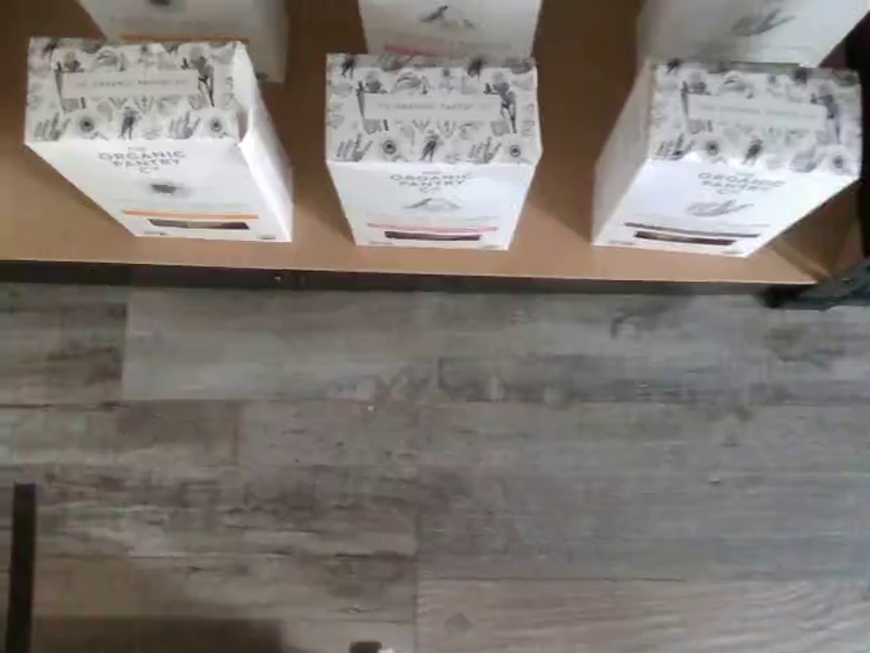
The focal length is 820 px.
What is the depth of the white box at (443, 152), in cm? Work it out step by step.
Real span ≈ 12.0 cm
Edge pixels: (326, 149), (540, 156)
Span in the image = √((540 - 326)² + (156 - 149)²) = 214 px
Depth = focal length × real span / span in the image = 820 × 12.0 / 214 = 46.0 cm
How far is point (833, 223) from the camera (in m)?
0.65
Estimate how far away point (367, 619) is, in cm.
65.5
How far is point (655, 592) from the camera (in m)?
0.66
